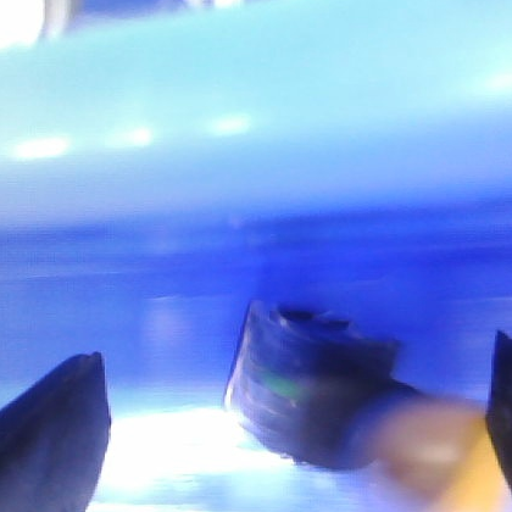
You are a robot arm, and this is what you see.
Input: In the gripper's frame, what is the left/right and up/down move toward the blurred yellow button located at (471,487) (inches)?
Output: right: 1.7 inches / down: 1.7 inches
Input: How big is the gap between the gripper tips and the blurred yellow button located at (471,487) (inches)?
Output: 2.5 inches
